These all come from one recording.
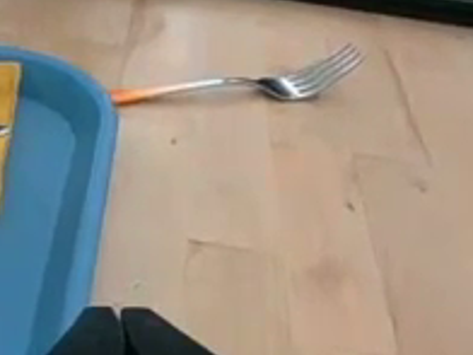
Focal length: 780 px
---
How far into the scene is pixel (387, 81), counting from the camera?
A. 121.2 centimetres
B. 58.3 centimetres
B. 58.3 centimetres

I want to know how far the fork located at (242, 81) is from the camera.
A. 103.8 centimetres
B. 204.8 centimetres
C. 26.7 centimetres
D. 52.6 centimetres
D. 52.6 centimetres

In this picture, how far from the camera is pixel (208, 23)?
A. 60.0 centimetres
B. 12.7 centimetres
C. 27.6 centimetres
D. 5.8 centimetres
A. 60.0 centimetres

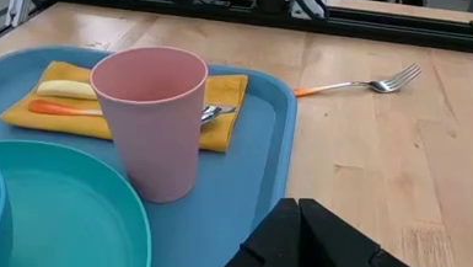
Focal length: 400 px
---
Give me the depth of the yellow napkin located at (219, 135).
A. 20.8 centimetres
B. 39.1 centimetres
B. 39.1 centimetres

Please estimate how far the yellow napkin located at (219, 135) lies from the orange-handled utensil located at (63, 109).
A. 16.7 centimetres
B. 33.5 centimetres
A. 16.7 centimetres

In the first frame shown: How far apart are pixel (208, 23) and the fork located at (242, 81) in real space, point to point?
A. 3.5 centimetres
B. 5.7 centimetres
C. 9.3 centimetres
C. 9.3 centimetres

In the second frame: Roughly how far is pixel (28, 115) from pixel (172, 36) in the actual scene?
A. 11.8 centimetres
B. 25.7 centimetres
B. 25.7 centimetres

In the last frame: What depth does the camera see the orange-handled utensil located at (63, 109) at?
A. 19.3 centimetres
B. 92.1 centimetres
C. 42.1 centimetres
C. 42.1 centimetres

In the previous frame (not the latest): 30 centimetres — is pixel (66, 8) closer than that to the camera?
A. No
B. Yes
A. No

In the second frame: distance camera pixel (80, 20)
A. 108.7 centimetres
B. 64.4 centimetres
B. 64.4 centimetres

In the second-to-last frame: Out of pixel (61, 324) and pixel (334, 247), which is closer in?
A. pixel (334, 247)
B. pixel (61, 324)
B. pixel (61, 324)

